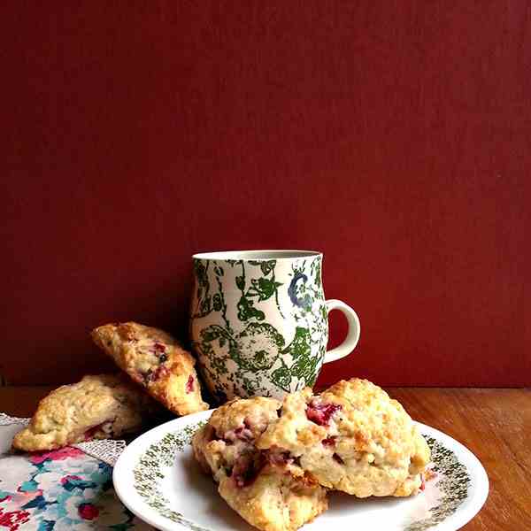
Guess how far the scone at x=351, y=439 is from the lens. Use a full sentence. Answer: The distance between the lens and the scone at x=351, y=439 is 0.453m.
what depth is the mug handle at
Use a full sentence. Answer: The camera is separated from the mug handle by 0.619m.
From where this photo was taken, how far away is the ceramic mug? Use a full sentence. Answer: The picture puts the ceramic mug at a depth of 0.568m.
Say the depth of the point at x=234, y=225. Use a full sentence. Answer: The depth of the point at x=234, y=225 is 0.639m.
Distance of the point at x=66, y=70 from the lens? Use a full sentence. Answer: The distance between the lens and the point at x=66, y=70 is 0.625m.
At what distance from the camera does the point at x=140, y=384 appear? Use a full sentence. Answer: The point at x=140, y=384 appears at a camera distance of 0.556m.
How far does the point at x=428, y=150 lie from the point of view of this shot? Use a full sentence. Answer: Relative to the camera, the point at x=428, y=150 sits at a depth of 0.629m.
